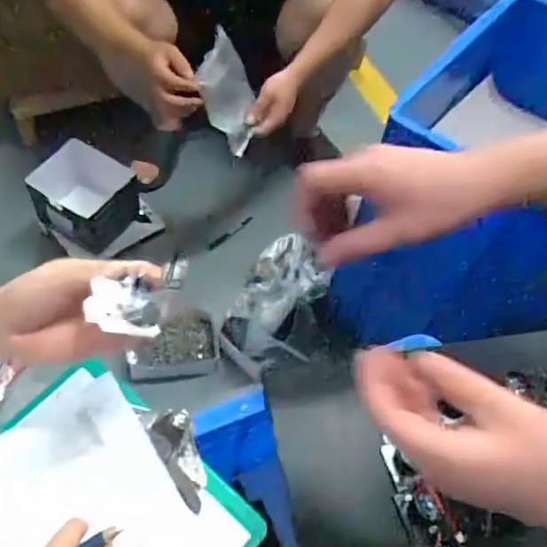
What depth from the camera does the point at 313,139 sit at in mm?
1463

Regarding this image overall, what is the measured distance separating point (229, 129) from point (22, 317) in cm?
71.3

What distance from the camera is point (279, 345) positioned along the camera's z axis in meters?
1.07

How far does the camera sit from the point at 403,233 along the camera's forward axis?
0.38 meters

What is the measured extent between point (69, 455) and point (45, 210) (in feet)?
2.47

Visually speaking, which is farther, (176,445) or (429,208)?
(176,445)

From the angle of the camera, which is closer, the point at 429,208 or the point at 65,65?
the point at 429,208

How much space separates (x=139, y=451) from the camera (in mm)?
508

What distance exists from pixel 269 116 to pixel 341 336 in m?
0.43

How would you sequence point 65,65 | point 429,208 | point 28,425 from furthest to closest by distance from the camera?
1. point 65,65
2. point 28,425
3. point 429,208

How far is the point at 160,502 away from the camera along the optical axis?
1.681ft

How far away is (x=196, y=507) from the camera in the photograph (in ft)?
1.52

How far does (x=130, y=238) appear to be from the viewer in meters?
1.20

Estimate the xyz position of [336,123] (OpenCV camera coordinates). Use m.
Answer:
(0.163, -0.418, 1.629)

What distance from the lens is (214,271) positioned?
4.417 ft

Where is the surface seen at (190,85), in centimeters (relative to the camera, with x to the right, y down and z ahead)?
(-13.9, -29.9, 89.7)

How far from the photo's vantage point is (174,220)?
1345 mm

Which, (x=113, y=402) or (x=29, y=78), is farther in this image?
(x=29, y=78)

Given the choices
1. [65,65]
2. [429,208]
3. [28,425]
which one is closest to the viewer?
[429,208]

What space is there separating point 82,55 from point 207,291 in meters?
0.60

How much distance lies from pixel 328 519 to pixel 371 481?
0.177 ft

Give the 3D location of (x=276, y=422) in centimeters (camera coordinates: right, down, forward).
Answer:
(-0.1, 13.9, 52.7)

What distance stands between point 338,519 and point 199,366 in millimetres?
652
